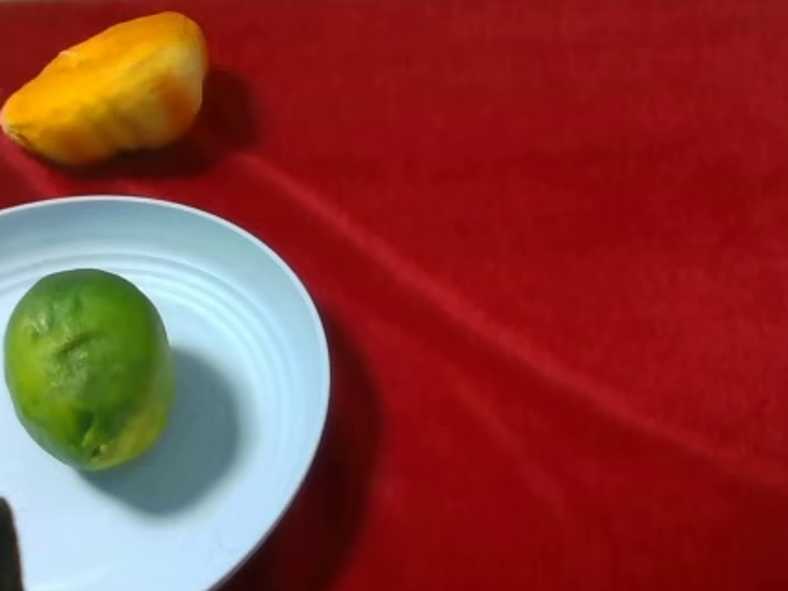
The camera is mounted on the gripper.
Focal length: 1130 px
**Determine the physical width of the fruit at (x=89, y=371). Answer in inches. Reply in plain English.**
My estimate is 2.2 in.

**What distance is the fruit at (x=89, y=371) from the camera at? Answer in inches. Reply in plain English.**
It's about 15.7 in away.

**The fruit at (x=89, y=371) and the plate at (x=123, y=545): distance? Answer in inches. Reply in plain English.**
About 2.6 in, straight-line.

